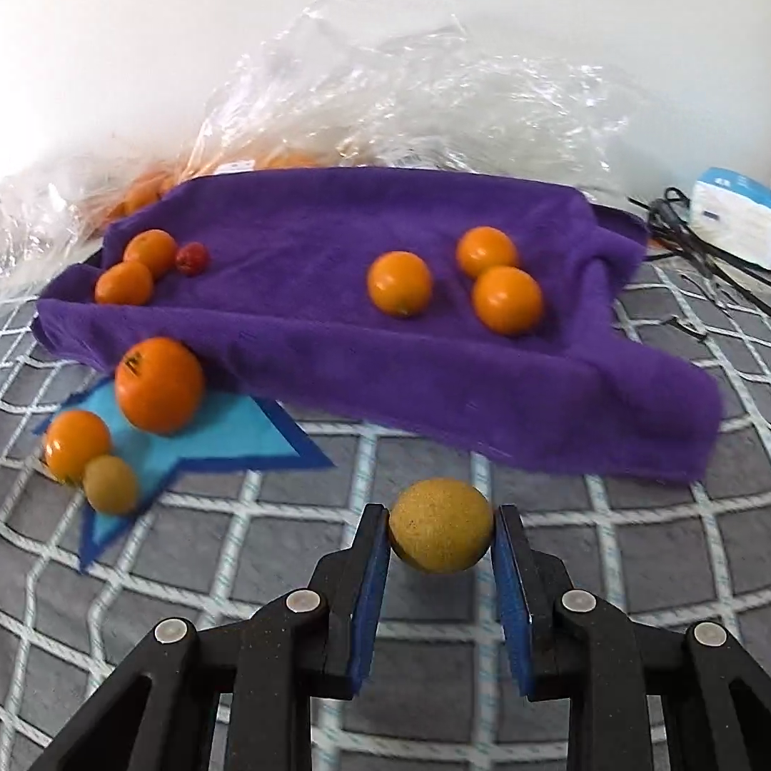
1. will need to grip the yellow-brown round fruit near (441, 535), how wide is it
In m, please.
Approx. 0.026 meters.
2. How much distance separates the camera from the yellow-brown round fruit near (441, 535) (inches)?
Approx. 4.0 inches.
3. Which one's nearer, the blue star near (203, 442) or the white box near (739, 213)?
The blue star.
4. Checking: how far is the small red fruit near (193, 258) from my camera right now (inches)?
Approx. 9.4 inches.
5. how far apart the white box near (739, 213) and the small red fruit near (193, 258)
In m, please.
Approx. 0.421 meters.
